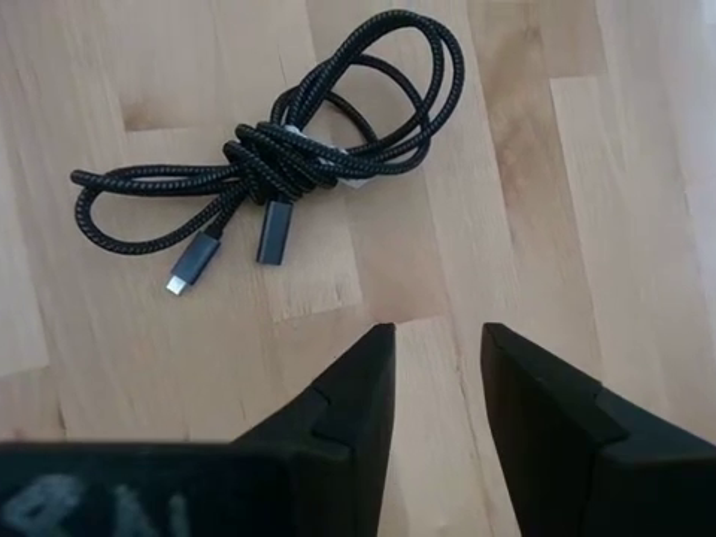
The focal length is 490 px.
Compared with the spot at pixel (x=272, y=240), the spot at pixel (x=703, y=209) is farther from the lens by 0.086 m.
The spot at pixel (x=594, y=418) sits 0.062 m from the camera.
From the viewpoint of this photo, the spot at pixel (x=46, y=308) is 0.217 m away.
From the viewpoint of this photo, the spot at pixel (x=525, y=202) is 0.281 m away.
Measured from the camera, the spot at pixel (x=554, y=336) is 0.281 m away.
Between the spot at pixel (x=525, y=202) and the spot at pixel (x=272, y=240), the distance is 0.151 m.
The spot at pixel (x=542, y=345) lies at roughly 0.279 m from the camera.
